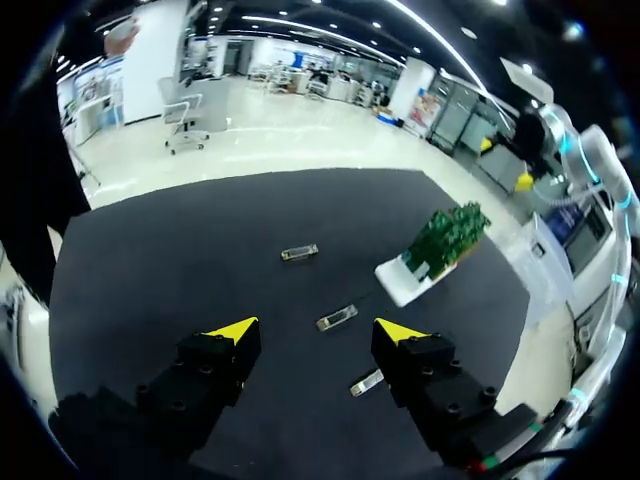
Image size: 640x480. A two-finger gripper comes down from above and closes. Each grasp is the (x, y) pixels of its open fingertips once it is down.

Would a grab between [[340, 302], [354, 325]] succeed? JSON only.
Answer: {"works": true}

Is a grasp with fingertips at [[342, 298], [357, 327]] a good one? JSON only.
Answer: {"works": true}

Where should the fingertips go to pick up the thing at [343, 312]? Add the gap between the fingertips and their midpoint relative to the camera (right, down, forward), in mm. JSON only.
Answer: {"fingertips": [[339, 299], [355, 328]], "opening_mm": 47, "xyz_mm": [35, 97, 278]}

